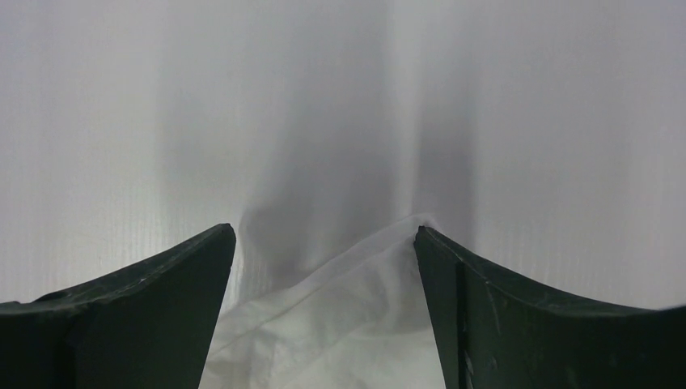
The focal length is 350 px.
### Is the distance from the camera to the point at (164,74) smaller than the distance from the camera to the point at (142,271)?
No

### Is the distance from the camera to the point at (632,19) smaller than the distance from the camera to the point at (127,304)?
No

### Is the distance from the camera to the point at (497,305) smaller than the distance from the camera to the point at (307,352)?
Yes

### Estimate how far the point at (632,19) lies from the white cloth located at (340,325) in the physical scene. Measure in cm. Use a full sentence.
distance from the white cloth located at (340,325) to the point at (632,19) is roughly 17.7cm

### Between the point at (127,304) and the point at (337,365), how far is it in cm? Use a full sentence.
The real-world distance between the point at (337,365) and the point at (127,304) is approximately 10.6cm.

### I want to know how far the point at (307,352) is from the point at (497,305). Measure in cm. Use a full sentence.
The straight-line distance between the point at (307,352) and the point at (497,305) is 10.6cm.

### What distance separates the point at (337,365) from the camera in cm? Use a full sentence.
The distance between the lens and the point at (337,365) is 15.6cm.

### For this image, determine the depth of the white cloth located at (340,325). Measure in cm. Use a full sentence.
In this image, the depth of the white cloth located at (340,325) is roughly 15.5cm.

